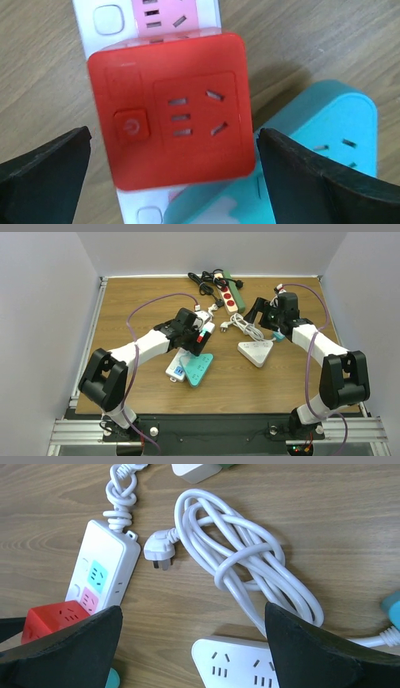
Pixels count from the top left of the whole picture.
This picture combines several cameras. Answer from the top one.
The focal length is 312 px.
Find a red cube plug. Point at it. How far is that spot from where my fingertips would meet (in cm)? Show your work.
Where the fingertips would meet: at (174, 133), depth ≈ 14.9 cm
Red cube plug: at (172, 111), depth ≈ 11.8 cm
Ahead = object depth − fingertip depth = 11.8 − 14.9 = -3.1 cm
Right of the fingertips ≈ 0.1 cm
Down from the fingertips ≈ -1.2 cm
Total distance = √(ahead² + right² + down²) = √((-3.1)² + 0.1² + (-1.2)²) = 3.3 cm
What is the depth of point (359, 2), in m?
0.190
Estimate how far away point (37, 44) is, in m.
0.203
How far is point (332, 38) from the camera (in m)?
0.196
